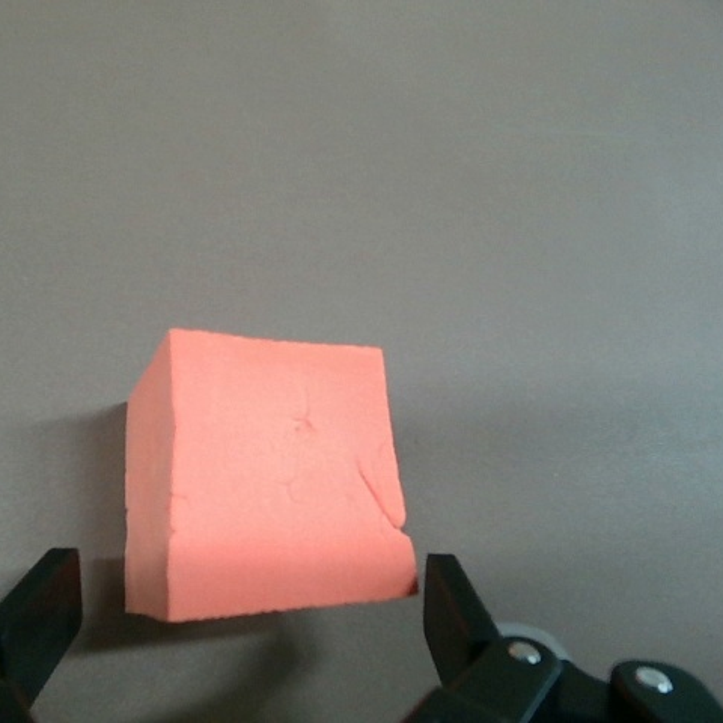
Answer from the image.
Q: How far off is the block from the fingertips in each gripper direction?
A: 0.5 cm to the right, 3.9 cm up and 3.8 cm back
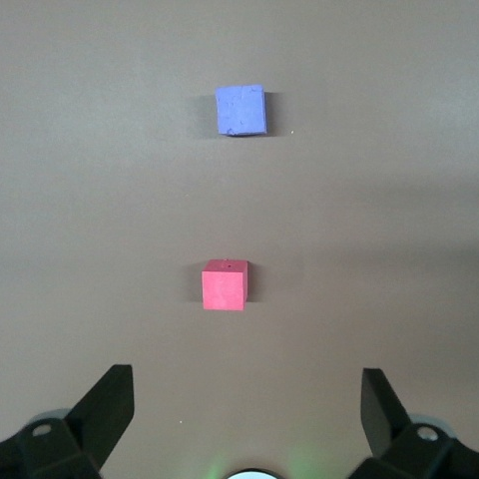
Q: How far off is the block at (x=239, y=102) from the fingertips in each gripper direction?
A: 3.3 cm to the left, 21.6 cm up and 35.8 cm forward
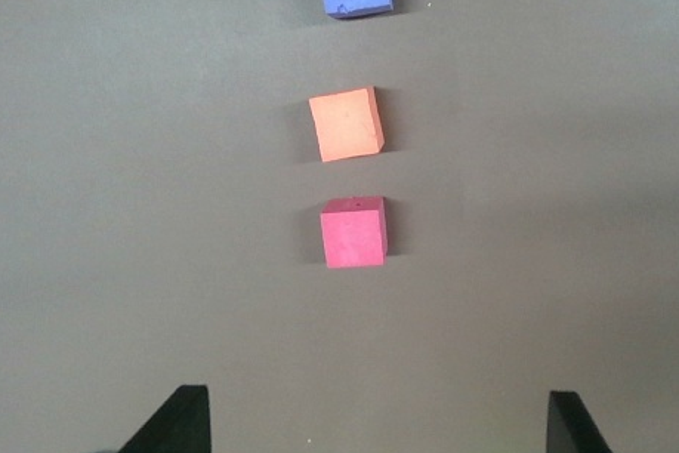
Q: How far off is the orange block from the fingertips in each gripper direction?
A: 5.7 cm to the left, 11.2 cm up and 40.5 cm forward
